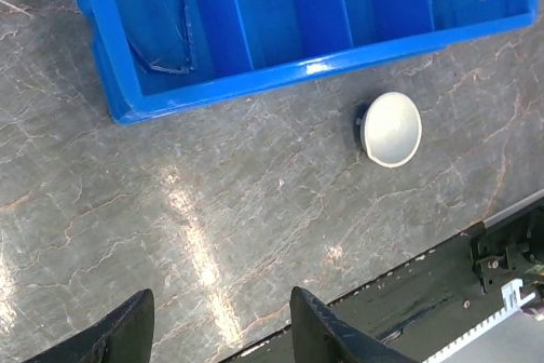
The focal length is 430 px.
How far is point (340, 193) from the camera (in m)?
0.388
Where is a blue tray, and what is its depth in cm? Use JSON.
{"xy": [178, 46], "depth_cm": 31.1}
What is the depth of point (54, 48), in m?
0.283
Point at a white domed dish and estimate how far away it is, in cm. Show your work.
Pixel: (391, 123)
Edge pixels: (372, 160), (412, 100)
Size in the image = sqrt((412 - 372)^2 + (160 - 100)^2) = 72 px
True size ≈ 6.4 cm
Distance = focal length * true size / size in the image = 430 * 6.4 / 72 = 38.2 cm
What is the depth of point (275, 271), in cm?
37.3
